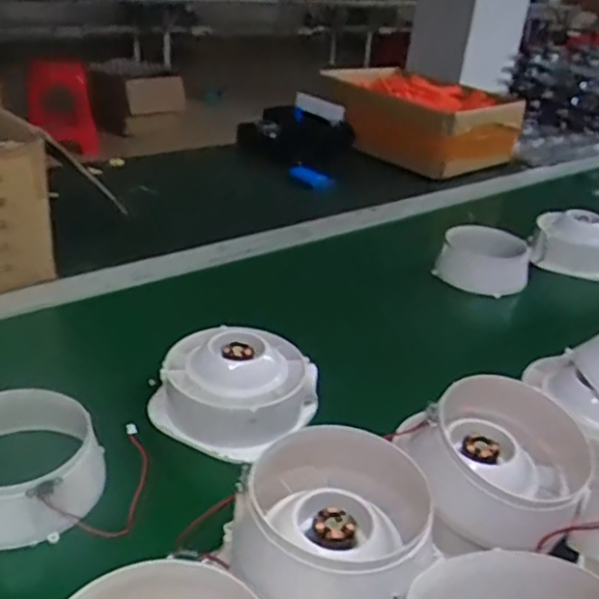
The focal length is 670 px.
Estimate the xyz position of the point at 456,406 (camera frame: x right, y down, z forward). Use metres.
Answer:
(0.137, 0.093, 0.579)

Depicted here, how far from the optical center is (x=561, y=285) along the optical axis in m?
0.965

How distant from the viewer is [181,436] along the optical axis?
59.1cm

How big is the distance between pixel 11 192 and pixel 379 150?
0.856m

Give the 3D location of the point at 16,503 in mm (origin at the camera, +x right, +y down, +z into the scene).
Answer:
(-195, 141, 461)

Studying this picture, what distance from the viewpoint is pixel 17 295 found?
0.724 meters

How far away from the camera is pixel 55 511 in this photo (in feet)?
1.537

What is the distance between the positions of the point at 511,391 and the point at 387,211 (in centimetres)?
59.4

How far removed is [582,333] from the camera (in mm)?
954

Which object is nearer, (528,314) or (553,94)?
(528,314)

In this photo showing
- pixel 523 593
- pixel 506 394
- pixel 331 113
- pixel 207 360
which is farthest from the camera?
pixel 331 113

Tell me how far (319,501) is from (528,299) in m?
0.613

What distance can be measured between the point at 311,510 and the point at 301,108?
1.047 meters

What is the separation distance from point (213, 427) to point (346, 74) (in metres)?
1.026

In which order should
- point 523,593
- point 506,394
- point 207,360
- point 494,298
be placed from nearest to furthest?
point 523,593, point 506,394, point 207,360, point 494,298

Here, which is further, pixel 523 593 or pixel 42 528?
pixel 42 528

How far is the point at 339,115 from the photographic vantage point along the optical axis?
1335mm

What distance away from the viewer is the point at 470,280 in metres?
0.894

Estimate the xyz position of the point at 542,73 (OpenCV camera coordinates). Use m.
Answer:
(0.606, -0.563, 1.668)

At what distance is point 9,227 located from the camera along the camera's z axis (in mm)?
730

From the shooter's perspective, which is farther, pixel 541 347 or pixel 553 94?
pixel 553 94

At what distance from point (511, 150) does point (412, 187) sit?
0.765ft

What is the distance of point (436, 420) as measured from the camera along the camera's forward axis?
18.40 inches
